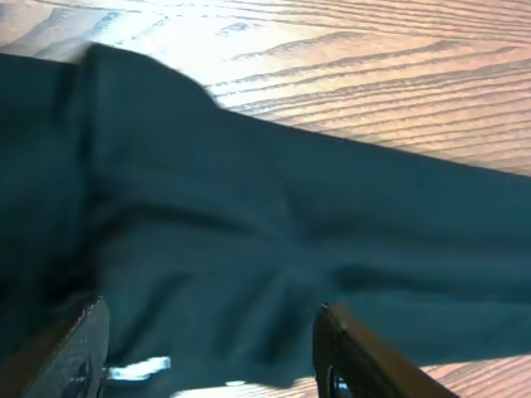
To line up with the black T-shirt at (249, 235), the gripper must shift right.
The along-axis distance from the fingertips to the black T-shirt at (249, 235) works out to 16.5 cm.
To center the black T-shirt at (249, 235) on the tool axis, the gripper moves 2.5 cm right and 9.2 cm down.
